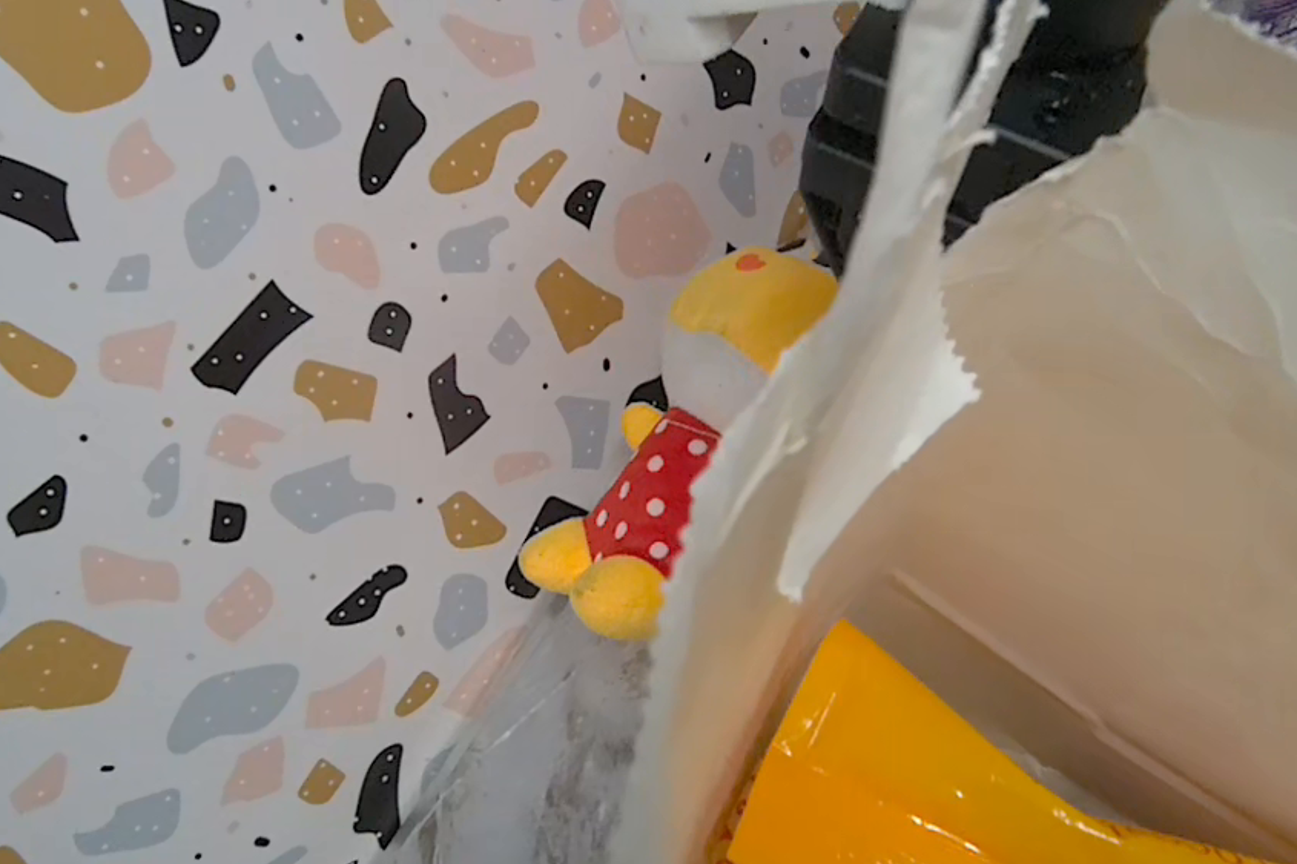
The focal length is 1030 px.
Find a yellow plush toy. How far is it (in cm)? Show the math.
Location: (742, 313)
Endpoints: (577, 612), (770, 252)
Apparent size = sqrt((770 - 577)**2 + (612 - 252)**2) = 408 px
True size ~ 16.9 cm
Distance from the camera = focal length * true size / apparent size = 1030 * 16.9 / 408 = 42.7 cm
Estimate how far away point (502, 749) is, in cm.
51.7
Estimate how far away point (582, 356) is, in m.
0.57
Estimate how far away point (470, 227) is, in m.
0.52
